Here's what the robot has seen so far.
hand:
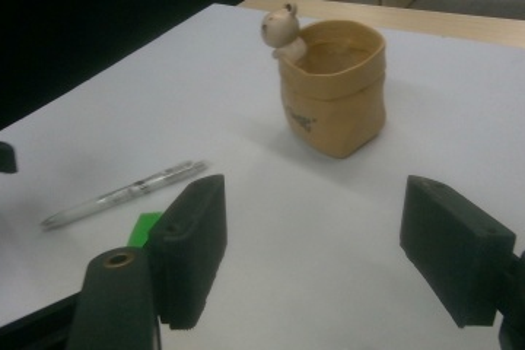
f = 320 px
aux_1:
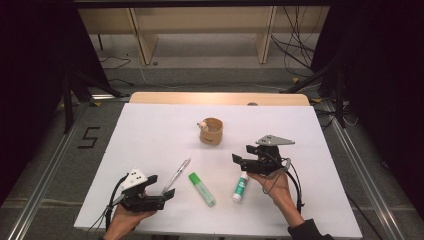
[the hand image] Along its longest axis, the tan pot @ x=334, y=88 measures 10 centimeters.
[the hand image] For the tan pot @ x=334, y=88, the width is 7 centimeters.
